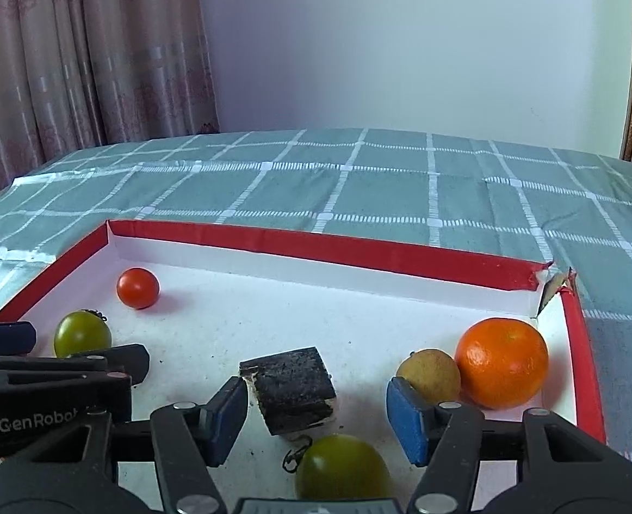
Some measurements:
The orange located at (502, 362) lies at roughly 15.7 centimeters from the camera.
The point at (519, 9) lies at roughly 74.3 centimeters from the camera.
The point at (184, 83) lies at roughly 121.8 centimeters from the camera.
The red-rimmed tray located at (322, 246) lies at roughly 24.5 centimeters from the camera.
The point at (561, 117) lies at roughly 82.4 centimeters from the camera.
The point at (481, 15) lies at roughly 79.9 centimeters from the camera.
